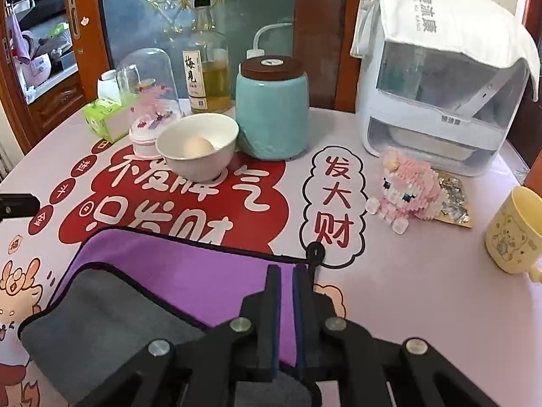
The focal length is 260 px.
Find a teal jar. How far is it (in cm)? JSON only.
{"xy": [273, 109], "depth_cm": 32.6}
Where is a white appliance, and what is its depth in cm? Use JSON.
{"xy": [439, 92], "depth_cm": 30.3}
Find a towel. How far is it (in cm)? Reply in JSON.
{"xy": [181, 273], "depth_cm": 25.2}
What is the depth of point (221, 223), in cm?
30.6
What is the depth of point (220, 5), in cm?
41.6
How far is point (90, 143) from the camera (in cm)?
43.6
